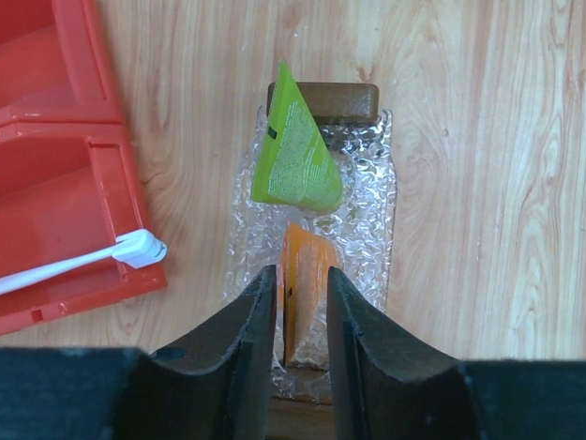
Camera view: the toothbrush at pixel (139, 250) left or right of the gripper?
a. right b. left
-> b.
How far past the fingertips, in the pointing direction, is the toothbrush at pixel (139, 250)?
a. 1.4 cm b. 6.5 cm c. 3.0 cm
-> b.
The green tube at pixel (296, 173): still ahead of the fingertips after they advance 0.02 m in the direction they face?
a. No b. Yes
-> b.
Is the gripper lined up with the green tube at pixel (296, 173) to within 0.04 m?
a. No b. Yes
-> b.
